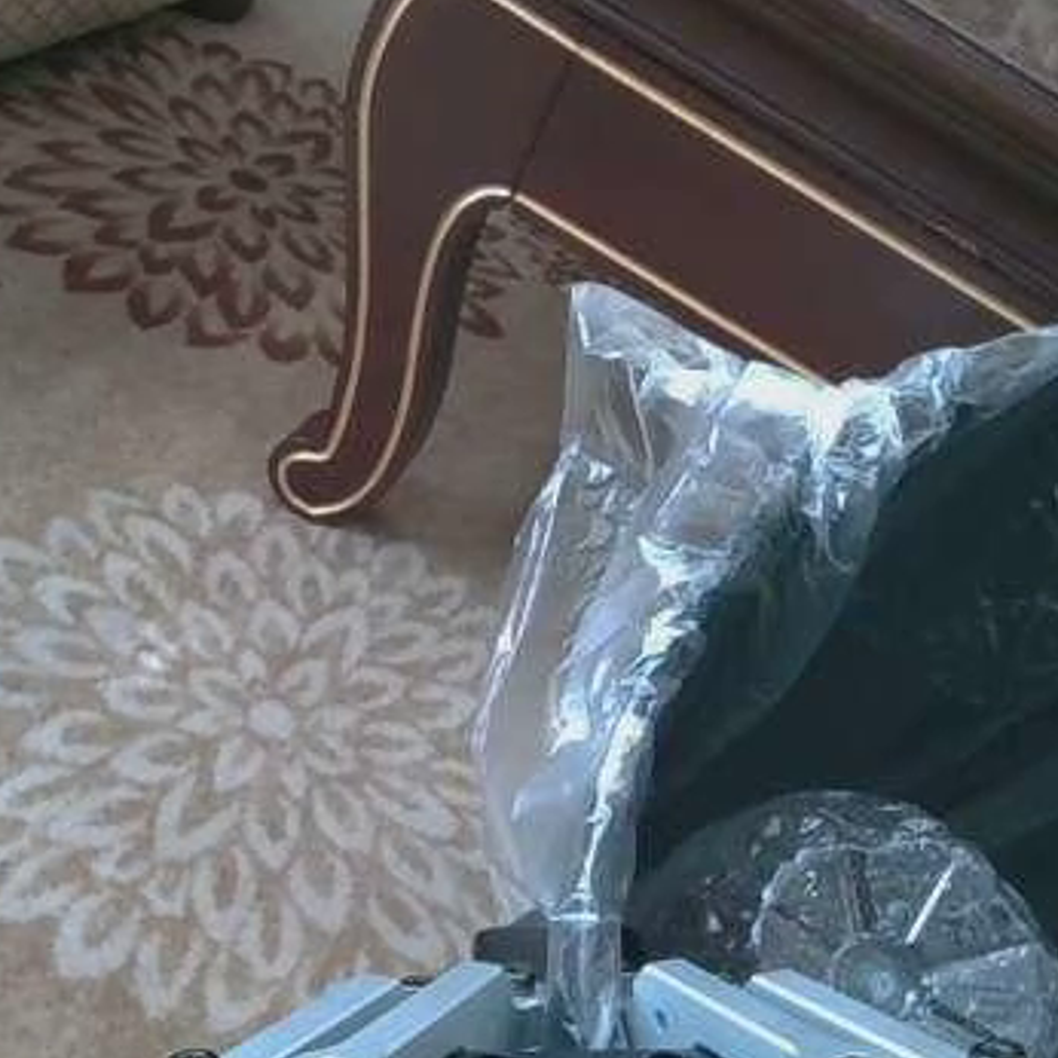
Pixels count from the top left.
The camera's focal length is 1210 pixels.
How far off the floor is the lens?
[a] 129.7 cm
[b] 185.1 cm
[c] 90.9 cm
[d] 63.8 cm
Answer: [d]
